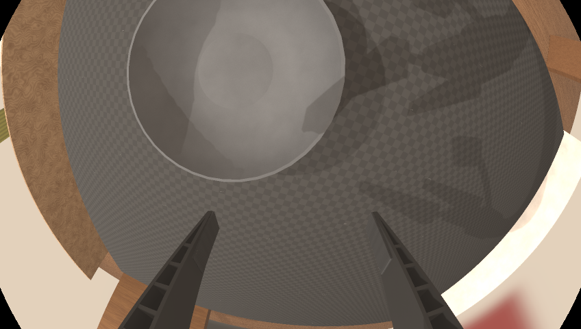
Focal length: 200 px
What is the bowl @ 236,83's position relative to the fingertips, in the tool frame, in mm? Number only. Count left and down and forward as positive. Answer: +58, -71, +117
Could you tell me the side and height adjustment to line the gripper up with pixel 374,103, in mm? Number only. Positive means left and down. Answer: -89, -52
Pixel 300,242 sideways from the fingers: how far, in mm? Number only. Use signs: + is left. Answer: -14
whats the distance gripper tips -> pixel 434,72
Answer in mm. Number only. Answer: 226
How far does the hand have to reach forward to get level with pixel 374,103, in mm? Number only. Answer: 120
